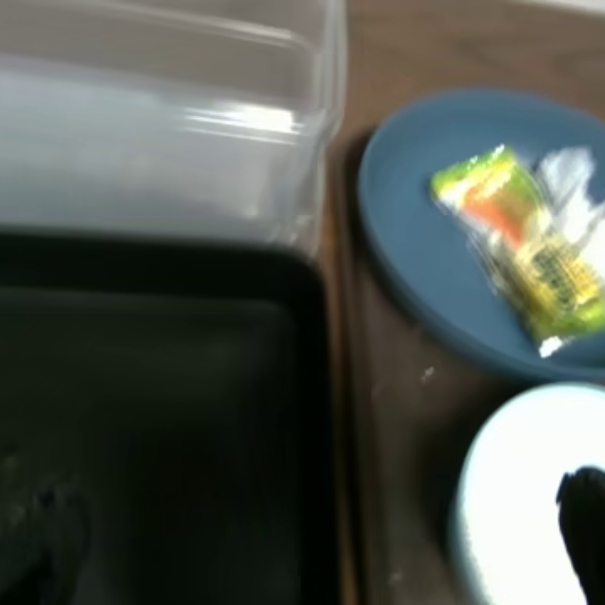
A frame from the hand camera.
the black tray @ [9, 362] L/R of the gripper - Left.
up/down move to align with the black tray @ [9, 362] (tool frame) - 0.062 m down.
